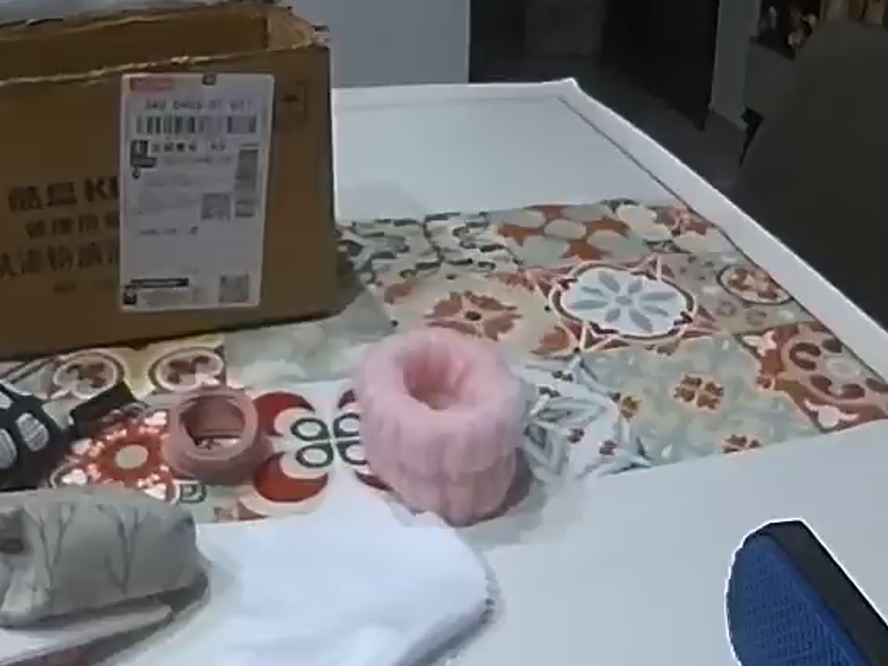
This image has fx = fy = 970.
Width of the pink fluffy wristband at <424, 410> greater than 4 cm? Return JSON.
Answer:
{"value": true}
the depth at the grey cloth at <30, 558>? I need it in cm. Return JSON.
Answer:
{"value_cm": 30.6}
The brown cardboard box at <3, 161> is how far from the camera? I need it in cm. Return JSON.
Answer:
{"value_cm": 44.5}
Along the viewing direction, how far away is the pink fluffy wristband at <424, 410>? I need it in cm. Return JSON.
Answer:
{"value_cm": 36.3}
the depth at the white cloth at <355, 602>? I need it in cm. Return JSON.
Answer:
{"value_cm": 33.9}
